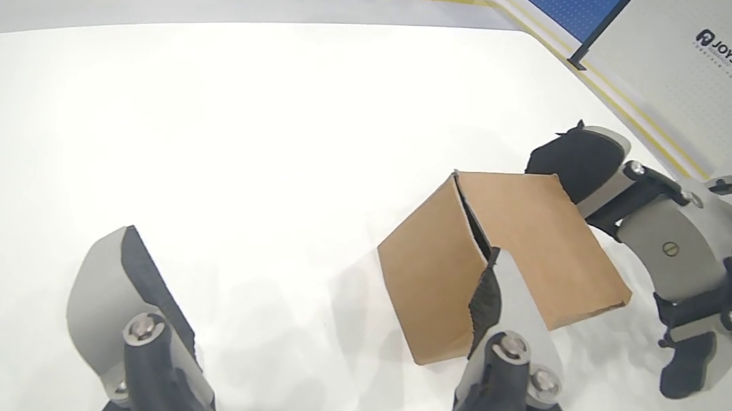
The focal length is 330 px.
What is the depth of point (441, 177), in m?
0.28
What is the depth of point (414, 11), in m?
2.06
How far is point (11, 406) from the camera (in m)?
0.12
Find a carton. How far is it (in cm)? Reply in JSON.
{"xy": [527, 256], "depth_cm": 14.5}
